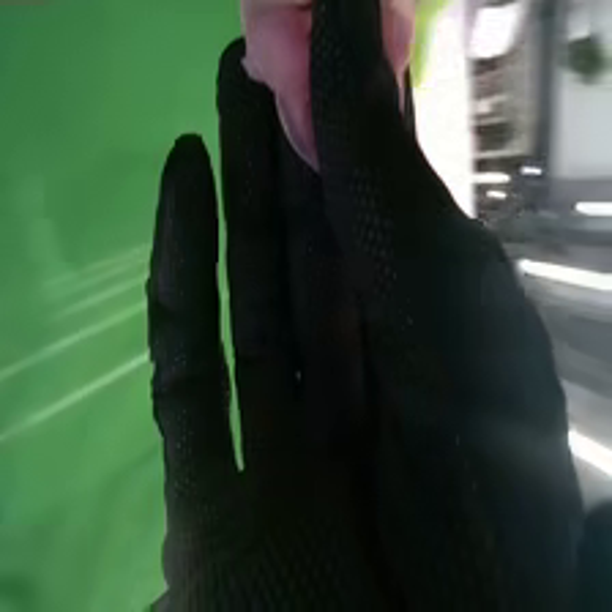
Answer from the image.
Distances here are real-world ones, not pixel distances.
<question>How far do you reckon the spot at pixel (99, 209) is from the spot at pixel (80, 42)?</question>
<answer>Roughly 9.9 cm in a straight line.</answer>
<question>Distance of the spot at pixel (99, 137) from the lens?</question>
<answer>Roughly 34.7 cm.</answer>
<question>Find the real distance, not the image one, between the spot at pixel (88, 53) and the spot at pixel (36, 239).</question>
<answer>Just about 12.5 cm.</answer>
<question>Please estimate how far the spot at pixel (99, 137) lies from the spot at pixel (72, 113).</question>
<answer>Approximately 2.7 cm.</answer>
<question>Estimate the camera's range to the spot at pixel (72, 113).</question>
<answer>33.1 cm or so.</answer>
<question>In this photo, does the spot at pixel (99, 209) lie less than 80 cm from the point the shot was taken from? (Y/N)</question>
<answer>Y.</answer>
